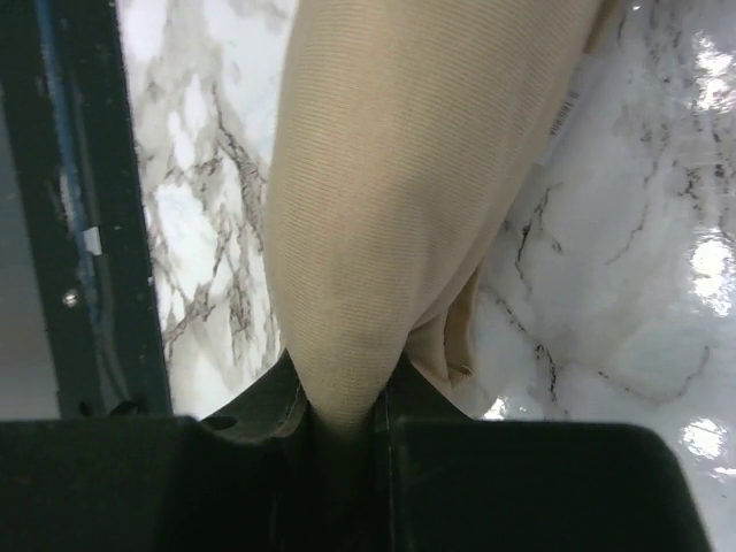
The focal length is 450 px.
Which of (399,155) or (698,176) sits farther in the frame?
(698,176)

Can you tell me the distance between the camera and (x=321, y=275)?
0.281 feet

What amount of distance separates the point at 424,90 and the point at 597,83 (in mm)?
71

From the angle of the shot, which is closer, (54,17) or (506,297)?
(506,297)

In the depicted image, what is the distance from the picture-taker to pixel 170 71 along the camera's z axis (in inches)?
8.06

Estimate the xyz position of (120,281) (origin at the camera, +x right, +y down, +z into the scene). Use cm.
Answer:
(-14.3, 0.2, 25.5)

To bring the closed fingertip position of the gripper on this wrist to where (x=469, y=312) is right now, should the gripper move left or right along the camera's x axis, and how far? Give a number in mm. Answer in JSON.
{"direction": "right", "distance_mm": 38}

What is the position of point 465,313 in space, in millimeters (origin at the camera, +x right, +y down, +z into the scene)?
(30, 11, 145)

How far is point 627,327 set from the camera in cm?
12.9

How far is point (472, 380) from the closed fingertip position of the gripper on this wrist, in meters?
0.044

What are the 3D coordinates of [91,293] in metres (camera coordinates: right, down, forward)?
(-0.169, 0.009, 0.271)

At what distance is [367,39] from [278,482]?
70 mm

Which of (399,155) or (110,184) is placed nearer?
(399,155)

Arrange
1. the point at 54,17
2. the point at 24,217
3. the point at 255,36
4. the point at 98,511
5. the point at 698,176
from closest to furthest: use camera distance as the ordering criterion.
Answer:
the point at 98,511
the point at 698,176
the point at 255,36
the point at 54,17
the point at 24,217

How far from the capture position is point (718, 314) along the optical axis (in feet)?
0.387

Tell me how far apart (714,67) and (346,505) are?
0.449 ft

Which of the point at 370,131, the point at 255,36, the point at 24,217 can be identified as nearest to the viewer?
the point at 370,131

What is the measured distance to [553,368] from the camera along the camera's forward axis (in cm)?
14.2

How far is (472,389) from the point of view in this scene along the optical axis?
157mm

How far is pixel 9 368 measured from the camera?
13.85 inches

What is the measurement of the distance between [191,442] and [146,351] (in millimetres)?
248

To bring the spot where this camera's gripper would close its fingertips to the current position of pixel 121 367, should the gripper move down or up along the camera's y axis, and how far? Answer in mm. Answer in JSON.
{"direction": "down", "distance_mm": 34}

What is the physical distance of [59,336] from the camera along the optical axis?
0.299 m

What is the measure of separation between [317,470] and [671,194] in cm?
11.2

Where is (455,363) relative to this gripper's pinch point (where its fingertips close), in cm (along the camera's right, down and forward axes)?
(3.4, 0.9, 0.1)

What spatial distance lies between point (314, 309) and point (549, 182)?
8.5cm

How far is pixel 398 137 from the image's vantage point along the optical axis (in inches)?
3.15
